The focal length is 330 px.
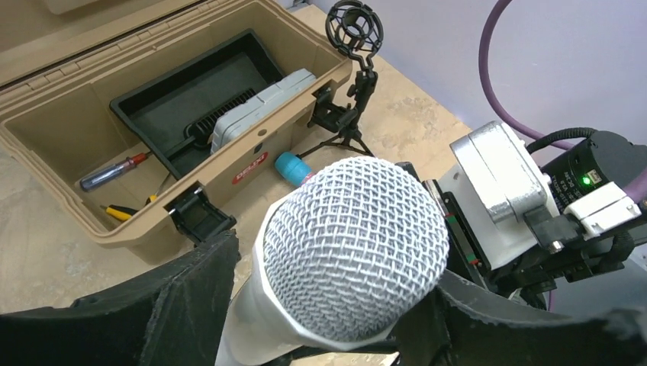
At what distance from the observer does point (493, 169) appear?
0.458 ft

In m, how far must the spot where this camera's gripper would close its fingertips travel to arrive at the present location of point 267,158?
0.433

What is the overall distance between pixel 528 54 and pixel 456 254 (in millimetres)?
613

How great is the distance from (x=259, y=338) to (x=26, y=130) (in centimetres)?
48.0

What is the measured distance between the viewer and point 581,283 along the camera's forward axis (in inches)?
24.02

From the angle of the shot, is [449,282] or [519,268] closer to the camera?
[449,282]

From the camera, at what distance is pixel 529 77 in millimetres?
640

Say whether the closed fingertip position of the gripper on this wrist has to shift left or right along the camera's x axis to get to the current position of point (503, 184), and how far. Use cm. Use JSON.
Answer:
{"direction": "right", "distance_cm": 8.1}

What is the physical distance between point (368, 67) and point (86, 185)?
47.7 cm

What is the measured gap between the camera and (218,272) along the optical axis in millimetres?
95

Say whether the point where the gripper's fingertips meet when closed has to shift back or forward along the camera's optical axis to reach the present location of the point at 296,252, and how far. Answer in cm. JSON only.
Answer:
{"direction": "back", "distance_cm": 6.2}

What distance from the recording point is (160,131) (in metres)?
0.529

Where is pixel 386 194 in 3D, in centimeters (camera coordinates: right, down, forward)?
(1.5, 0.2, 8.6)

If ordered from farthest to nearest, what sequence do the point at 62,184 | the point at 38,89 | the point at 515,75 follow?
the point at 515,75
the point at 38,89
the point at 62,184

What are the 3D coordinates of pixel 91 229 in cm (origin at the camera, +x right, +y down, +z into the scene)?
(-24.3, 4.5, 33.3)

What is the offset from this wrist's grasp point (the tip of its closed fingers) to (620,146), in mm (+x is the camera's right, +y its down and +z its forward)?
(174, -47, 36)

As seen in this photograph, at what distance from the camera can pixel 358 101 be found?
535 millimetres

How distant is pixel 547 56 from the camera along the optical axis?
0.598 m

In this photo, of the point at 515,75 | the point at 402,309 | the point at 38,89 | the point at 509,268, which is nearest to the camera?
the point at 402,309

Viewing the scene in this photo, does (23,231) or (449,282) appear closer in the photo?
(449,282)

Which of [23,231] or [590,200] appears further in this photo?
[23,231]

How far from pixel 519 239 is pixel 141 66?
1.728 feet

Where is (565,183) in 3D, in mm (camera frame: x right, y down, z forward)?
(136, -1, 186)

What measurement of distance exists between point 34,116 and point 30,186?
0.569ft

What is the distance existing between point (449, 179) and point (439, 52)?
0.644 m

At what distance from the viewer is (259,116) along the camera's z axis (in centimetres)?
46.9

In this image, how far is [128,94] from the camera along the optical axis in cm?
47.6
